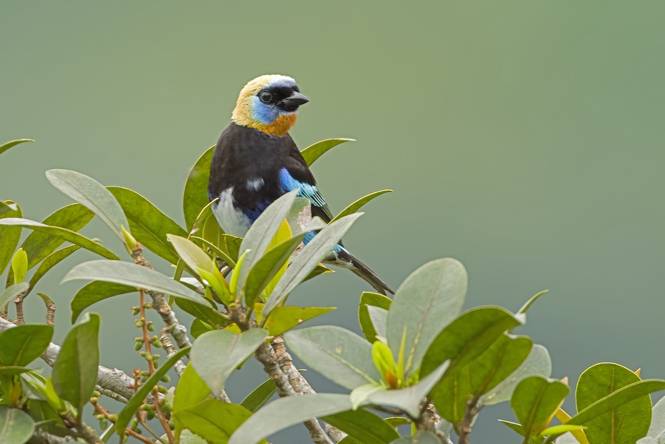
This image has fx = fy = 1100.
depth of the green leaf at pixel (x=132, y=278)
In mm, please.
approximately 492 mm

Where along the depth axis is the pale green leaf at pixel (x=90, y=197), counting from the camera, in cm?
approximately 54.1 cm

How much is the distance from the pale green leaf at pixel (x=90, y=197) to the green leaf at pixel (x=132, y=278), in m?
approximately 0.068 m

